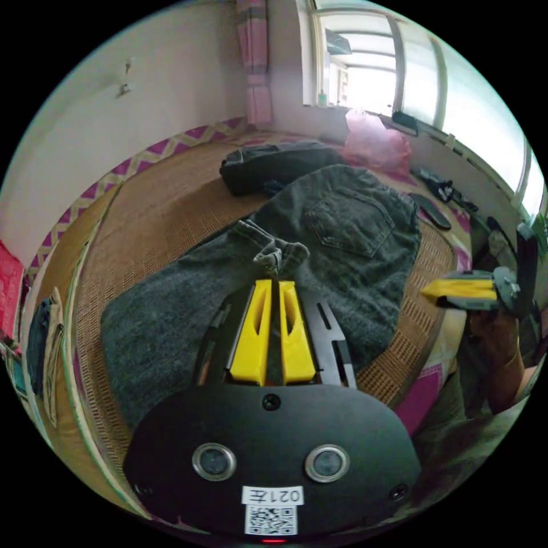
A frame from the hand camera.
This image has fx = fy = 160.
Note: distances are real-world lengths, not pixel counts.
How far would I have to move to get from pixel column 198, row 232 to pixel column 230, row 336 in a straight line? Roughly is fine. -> 345 millimeters
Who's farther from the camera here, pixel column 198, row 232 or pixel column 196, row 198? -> pixel column 196, row 198
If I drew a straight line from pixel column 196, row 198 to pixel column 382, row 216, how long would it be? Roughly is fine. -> 534 millimeters
